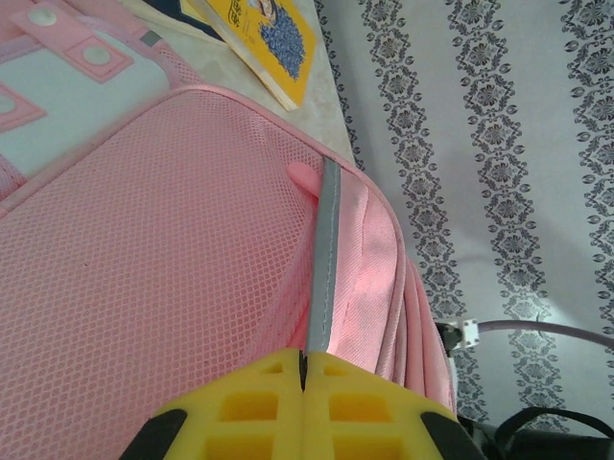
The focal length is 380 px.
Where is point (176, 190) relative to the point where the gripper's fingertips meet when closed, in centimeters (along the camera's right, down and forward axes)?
(-7.6, -6.0, 13.5)

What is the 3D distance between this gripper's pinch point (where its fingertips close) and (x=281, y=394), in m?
0.025

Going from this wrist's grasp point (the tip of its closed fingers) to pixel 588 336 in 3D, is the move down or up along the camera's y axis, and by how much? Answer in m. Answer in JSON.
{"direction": "down", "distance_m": 0.129}

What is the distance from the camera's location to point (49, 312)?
17.6 cm

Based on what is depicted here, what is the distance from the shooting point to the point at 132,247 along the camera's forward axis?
20.4 cm

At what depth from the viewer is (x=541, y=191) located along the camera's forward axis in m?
0.560

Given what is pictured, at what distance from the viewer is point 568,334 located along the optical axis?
1.980 ft

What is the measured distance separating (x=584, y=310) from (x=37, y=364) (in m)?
0.695

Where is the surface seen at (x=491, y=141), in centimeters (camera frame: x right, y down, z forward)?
(29.5, -14.2, 57.9)

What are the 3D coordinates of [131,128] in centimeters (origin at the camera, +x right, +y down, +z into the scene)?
(-11.0, -6.8, 24.4)

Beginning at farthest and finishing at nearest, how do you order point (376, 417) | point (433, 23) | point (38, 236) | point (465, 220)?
point (465, 220), point (433, 23), point (38, 236), point (376, 417)

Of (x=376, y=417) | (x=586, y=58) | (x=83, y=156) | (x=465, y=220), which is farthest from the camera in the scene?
(x=465, y=220)

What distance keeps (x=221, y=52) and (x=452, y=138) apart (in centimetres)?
38.6

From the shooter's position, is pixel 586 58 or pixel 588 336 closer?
pixel 586 58

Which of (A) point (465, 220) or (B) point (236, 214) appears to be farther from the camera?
(A) point (465, 220)

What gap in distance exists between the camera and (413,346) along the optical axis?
0.852 feet

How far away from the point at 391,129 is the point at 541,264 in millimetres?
330

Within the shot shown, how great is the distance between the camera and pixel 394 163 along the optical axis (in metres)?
0.683

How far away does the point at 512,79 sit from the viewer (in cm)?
53.7

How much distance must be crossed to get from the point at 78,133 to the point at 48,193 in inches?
1.79

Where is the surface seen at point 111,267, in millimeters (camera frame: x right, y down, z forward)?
(-98, 18, 195)

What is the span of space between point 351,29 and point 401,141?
0.694 ft

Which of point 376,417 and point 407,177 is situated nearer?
point 376,417

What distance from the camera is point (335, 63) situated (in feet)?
2.246

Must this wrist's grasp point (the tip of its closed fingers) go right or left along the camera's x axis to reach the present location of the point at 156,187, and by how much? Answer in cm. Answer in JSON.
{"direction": "left", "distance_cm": 8.7}

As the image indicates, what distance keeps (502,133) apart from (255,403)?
2.017 ft

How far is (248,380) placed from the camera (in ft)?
0.244
